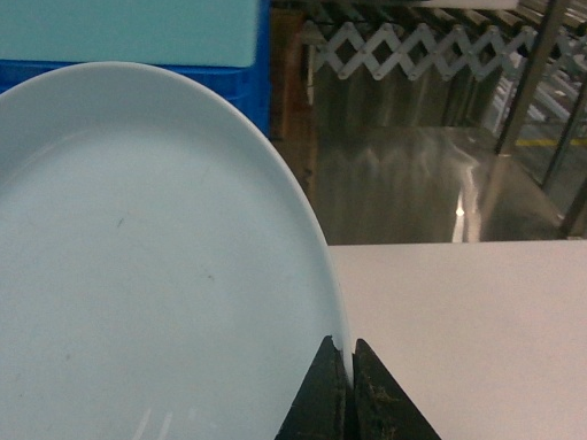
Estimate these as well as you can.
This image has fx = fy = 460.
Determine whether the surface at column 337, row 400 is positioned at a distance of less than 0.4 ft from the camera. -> yes
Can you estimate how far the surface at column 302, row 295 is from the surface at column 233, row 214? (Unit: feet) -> around 0.1 ft
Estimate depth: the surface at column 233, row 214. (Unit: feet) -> around 0.4 ft
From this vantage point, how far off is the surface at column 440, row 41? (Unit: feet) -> around 4.7 ft
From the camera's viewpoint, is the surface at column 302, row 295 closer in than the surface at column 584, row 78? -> yes
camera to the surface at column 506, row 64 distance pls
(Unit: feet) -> around 4.9 ft
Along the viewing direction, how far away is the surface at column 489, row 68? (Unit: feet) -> around 4.9 ft
